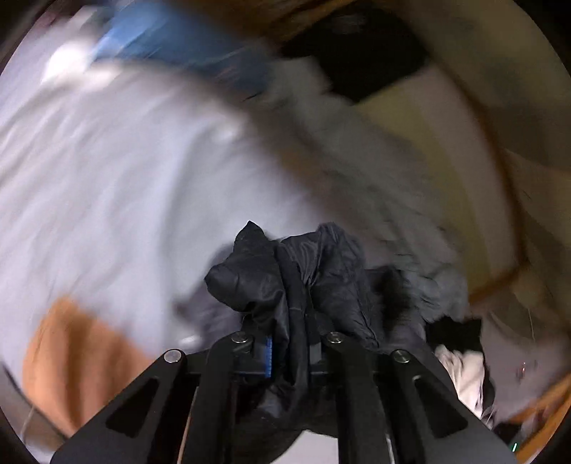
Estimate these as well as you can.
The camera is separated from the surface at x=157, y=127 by 180 millimetres.
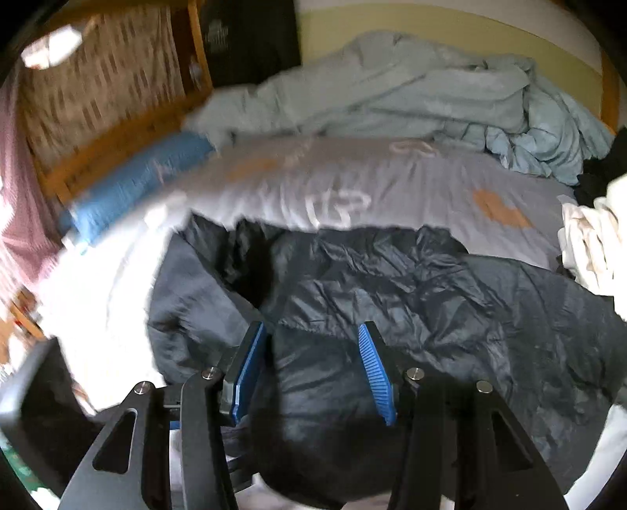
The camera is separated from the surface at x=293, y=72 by 647 millimetres.
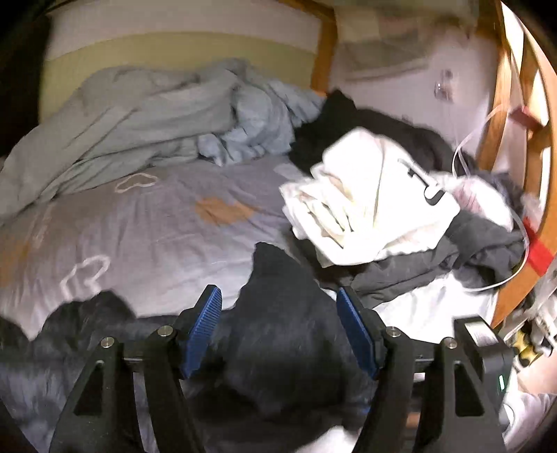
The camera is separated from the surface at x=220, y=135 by 667 millimetres.
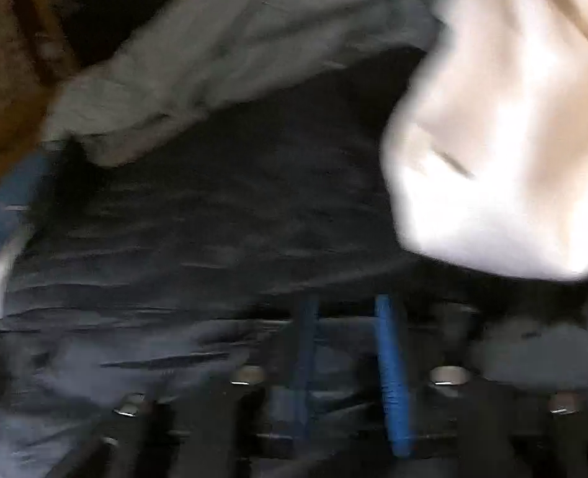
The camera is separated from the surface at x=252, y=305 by 208 millimetres.
